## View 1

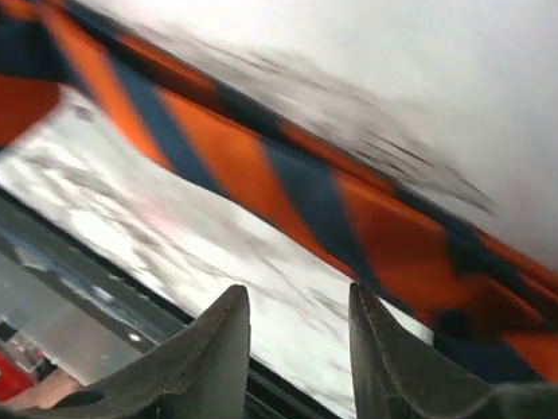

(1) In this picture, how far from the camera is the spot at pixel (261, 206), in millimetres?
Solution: Close to 168 millimeters.
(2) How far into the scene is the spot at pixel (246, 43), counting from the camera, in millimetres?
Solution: That's 144 millimeters.
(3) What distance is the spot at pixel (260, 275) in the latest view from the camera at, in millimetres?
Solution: It's about 235 millimeters away.
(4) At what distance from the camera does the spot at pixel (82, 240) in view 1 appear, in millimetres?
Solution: It's about 347 millimeters away.
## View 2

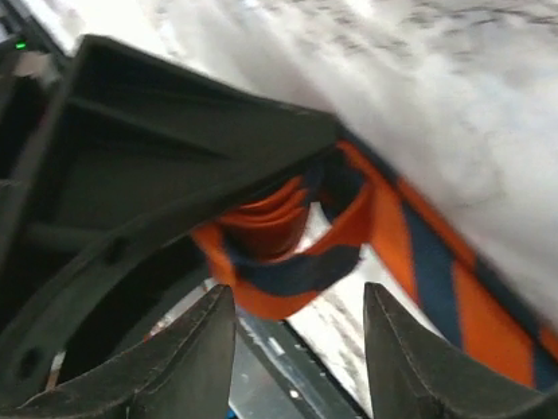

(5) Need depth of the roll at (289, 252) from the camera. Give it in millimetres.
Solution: The camera is 172 millimeters from the roll at (289, 252).
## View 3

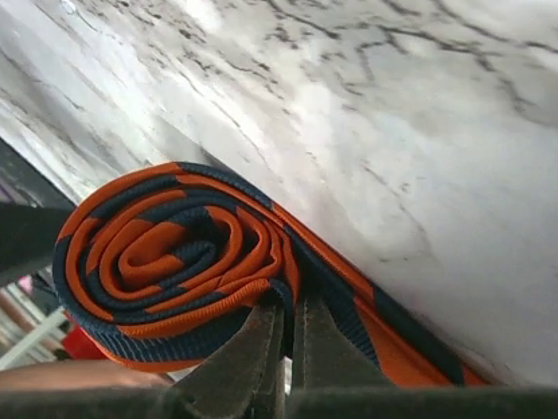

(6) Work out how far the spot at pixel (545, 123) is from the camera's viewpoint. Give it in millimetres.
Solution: Its depth is about 63 millimeters.
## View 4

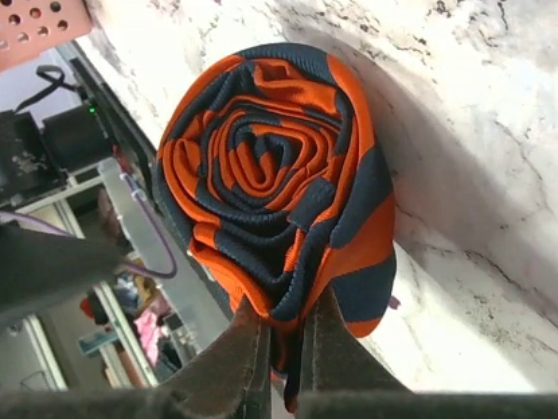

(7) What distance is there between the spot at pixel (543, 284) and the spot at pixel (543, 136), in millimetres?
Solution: Around 39 millimeters, point to point.
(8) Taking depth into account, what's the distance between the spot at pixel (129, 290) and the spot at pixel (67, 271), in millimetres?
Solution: Just about 2475 millimeters.
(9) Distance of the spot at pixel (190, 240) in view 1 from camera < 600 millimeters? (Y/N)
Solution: Y
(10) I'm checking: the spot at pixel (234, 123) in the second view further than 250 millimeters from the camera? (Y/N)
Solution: N
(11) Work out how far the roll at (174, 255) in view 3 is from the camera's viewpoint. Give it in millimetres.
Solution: That's 140 millimeters.
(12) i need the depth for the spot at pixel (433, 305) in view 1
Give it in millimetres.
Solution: Roughly 154 millimeters.
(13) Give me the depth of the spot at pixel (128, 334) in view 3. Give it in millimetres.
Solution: It's about 128 millimeters away.
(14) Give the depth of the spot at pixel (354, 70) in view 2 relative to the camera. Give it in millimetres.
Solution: Roughly 157 millimeters.
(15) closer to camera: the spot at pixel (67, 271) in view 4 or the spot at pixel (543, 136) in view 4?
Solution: The spot at pixel (543, 136) in view 4 is closer to the camera.
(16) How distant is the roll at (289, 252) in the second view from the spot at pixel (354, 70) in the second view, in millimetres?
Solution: The distance is about 60 millimeters.
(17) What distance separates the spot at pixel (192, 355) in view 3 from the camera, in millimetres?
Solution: Looks like 130 millimeters.
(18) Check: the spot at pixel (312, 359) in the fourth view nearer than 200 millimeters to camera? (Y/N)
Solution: Y
